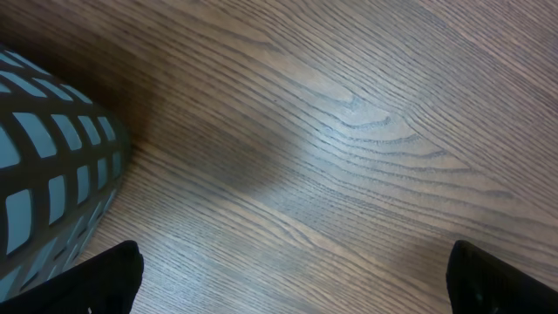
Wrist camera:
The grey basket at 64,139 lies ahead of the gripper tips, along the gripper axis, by 5.0 cm.
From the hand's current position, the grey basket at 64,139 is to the left.
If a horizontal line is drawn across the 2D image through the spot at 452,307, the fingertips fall above it.
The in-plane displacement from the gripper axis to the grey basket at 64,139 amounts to 10.0 cm to the left and 2.2 cm up.
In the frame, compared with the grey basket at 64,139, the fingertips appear lower.
